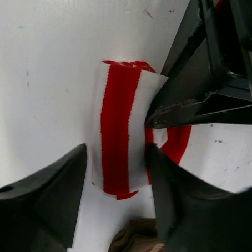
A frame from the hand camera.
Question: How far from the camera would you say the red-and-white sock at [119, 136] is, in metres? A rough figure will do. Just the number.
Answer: 0.13

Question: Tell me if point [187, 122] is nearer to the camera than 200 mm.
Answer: yes

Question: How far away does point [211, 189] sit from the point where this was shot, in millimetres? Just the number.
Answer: 74

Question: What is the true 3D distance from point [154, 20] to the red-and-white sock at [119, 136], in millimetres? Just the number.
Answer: 76

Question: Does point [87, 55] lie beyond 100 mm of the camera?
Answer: yes

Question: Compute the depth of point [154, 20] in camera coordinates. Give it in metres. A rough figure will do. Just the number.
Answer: 0.14

